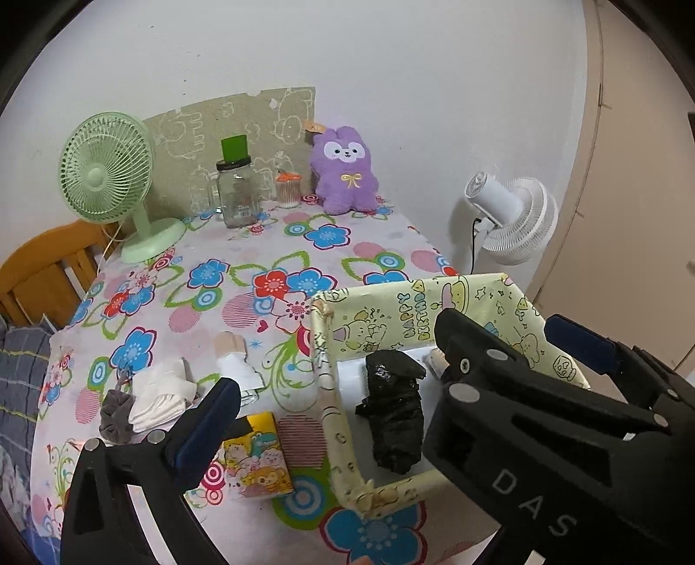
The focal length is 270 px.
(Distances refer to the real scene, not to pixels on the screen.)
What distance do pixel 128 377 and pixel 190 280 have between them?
19.0cm

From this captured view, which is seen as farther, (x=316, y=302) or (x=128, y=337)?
(x=128, y=337)

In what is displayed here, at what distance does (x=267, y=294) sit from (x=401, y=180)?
536 mm

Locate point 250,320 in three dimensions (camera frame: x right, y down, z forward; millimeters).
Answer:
(-125, 21, 318)

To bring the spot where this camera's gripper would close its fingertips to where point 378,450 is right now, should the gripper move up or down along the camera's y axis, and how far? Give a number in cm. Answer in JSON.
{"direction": "down", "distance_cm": 7.5}

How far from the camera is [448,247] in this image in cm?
89.7

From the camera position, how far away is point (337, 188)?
1.685 ft

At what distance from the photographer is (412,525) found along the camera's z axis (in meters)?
0.156

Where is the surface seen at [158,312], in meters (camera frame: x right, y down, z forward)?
(-0.284, 0.012, 0.321)

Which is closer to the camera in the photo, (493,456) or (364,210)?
(493,456)

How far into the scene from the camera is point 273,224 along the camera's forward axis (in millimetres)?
511

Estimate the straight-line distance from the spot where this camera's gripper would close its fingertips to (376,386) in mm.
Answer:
87

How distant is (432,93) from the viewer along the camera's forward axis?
0.521 m

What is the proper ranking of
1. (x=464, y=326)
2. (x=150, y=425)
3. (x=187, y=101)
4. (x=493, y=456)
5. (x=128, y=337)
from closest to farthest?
(x=493, y=456)
(x=464, y=326)
(x=150, y=425)
(x=128, y=337)
(x=187, y=101)

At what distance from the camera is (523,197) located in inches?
23.58

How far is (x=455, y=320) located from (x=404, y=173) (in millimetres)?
687

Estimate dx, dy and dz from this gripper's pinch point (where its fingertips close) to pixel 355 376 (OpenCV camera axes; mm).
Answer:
(5, 35, 120)

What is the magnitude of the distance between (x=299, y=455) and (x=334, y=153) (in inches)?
21.41

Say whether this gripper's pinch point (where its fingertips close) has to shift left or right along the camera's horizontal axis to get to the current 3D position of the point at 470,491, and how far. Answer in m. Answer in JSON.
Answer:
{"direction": "right", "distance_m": 0.030}

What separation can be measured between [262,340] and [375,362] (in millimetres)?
147

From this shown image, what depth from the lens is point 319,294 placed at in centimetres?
20.4

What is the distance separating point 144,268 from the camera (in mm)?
405

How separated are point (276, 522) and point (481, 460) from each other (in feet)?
0.652

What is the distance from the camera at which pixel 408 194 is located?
28.41 inches

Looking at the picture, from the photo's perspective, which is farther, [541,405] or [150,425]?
[150,425]

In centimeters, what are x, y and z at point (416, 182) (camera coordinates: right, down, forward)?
(19.0, -35.0, 70.0)

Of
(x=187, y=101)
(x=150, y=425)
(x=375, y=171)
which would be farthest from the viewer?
(x=375, y=171)
